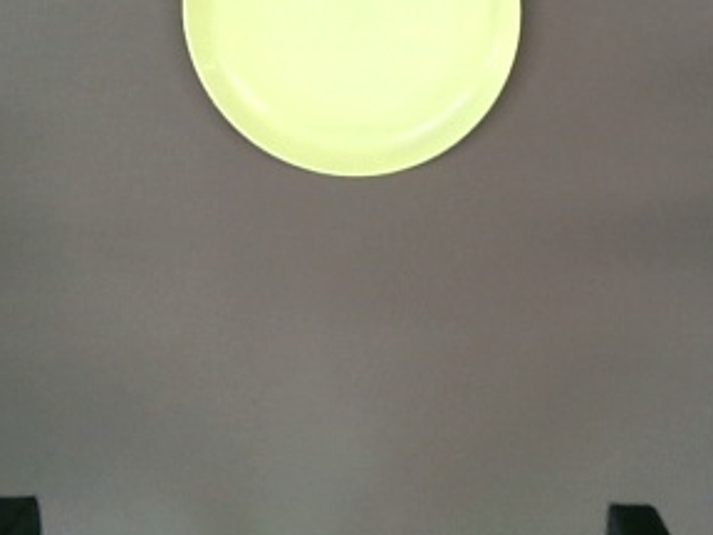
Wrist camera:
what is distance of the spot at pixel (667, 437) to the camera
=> 25.2 inches.
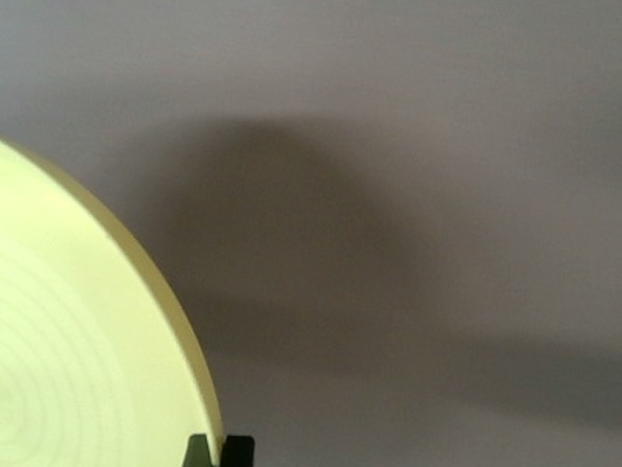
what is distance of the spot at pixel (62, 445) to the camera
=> 7.4 inches.
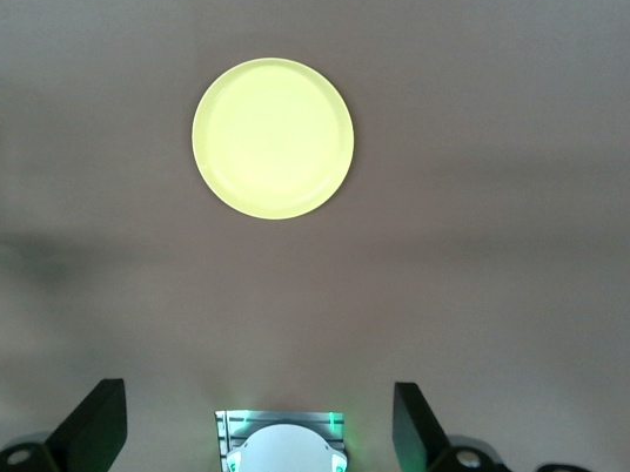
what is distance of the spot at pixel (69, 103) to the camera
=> 20.2 inches.
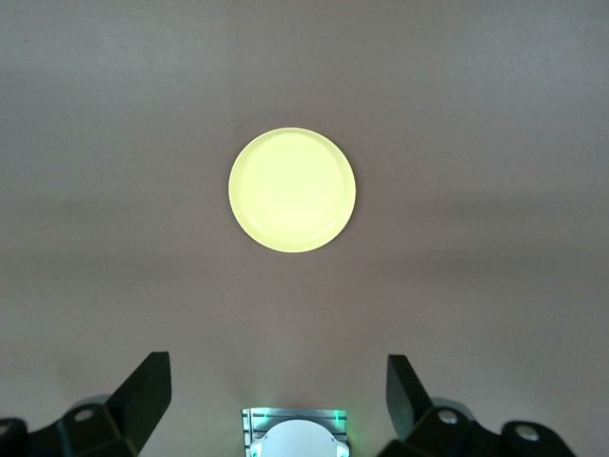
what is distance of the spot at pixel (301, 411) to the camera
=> 27.2 inches.
